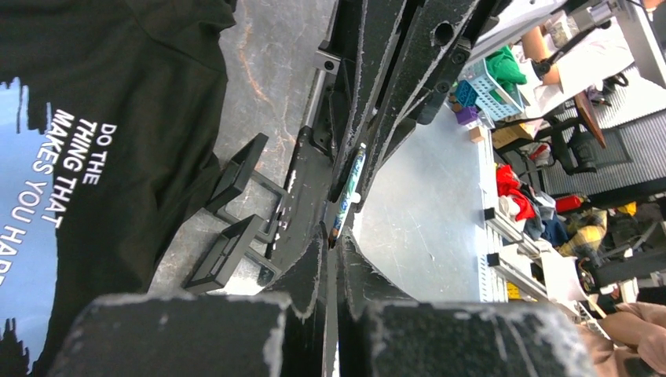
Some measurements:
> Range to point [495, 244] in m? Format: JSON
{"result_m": 0.786}
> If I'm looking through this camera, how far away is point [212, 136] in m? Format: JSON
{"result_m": 0.364}
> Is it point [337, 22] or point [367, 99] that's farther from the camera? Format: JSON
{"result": "point [337, 22]"}
